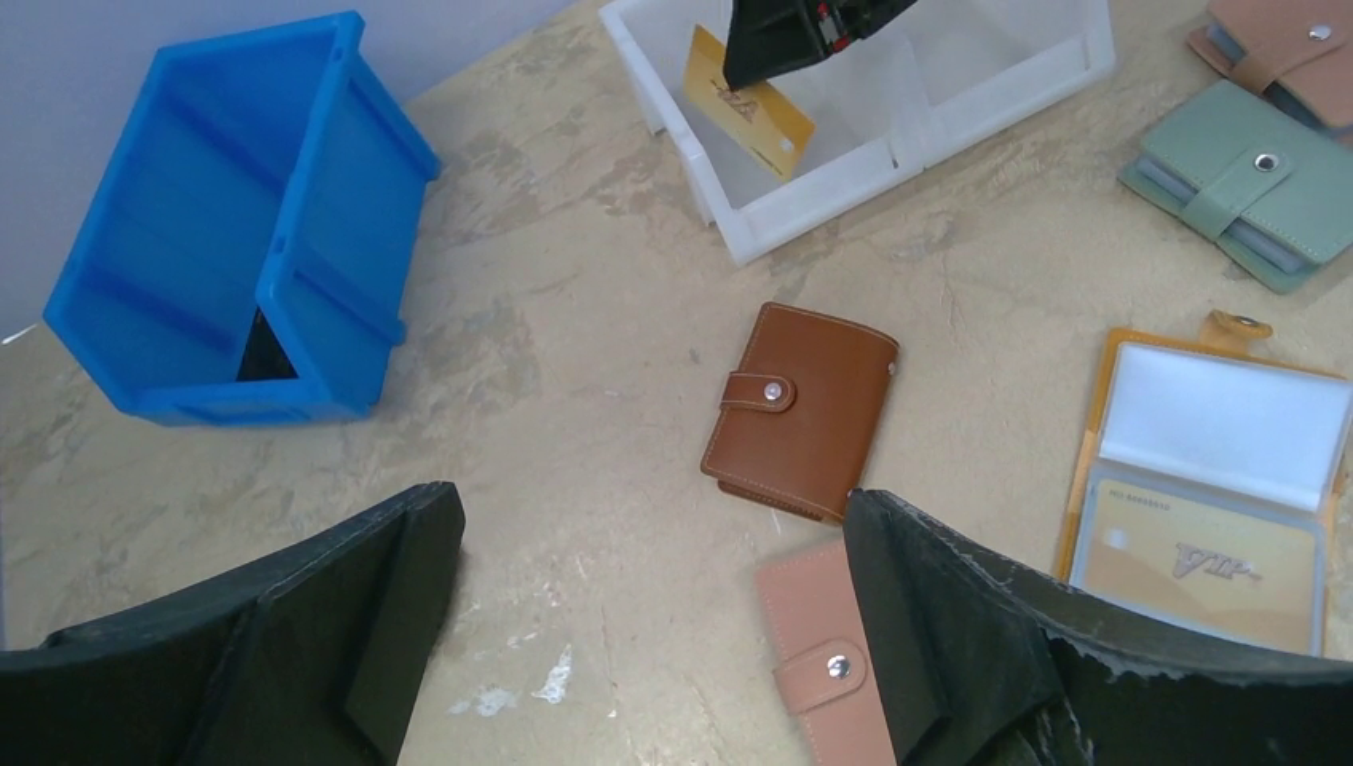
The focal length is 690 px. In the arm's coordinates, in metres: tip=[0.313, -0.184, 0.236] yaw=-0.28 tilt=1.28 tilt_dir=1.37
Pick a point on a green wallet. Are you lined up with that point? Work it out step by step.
Green wallet: pixel (1237, 168)
Spot straight below the gripper: (767, 613)
Gap right in the image ≈ 0.251 m
Gap up in the image ≈ 0.209 m
Image right, in the arm's axes = (cos(yaw), sin(yaw)) = (cos(-0.28), sin(-0.28)) = (0.961, -0.276)
Image up, in the arm's axes = (-sin(yaw), cos(yaw)) = (0.276, 0.961)
Move = gap right × image right + gap up × image up = 0.251 × (0.961, -0.276) + 0.209 × (0.276, 0.961) = (0.299, 0.132) m
Target = tip + move = (0.313, -0.184) + (0.299, 0.132) = (0.612, -0.052) m
Length of the move = √(0.299² + 0.132²) = 0.327 m
Lined up (within 0.02 m)? 0.327 ≥ 0.02, so no
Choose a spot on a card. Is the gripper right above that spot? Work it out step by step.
Card: pixel (753, 112)
Spot straight below the gripper: (767, 613)
Gap right in the image ≈ 0.009 m (measured parallel to the ground, though from here the point appears left of the landing spot)
Gap up in the image ≈ 0.272 m
Image right, in the arm's axes = (cos(yaw), sin(yaw)) = (cos(-0.28), sin(-0.28)) = (0.961, -0.276)
Image up, in the arm's axes = (-sin(yaw), cos(yaw)) = (0.276, 0.961)
Move = gap right × image right + gap up × image up = 0.009 × (0.961, -0.276) + 0.272 × (0.276, 0.961) = (0.084, 0.259) m
Target = tip + move = (0.313, -0.184) + (0.084, 0.259) = (0.397, 0.075) m
Length of the move = √(0.084² + 0.259²) = 0.272 m
Lined up (within 0.02 m)? 0.272 ≥ 0.02, so no
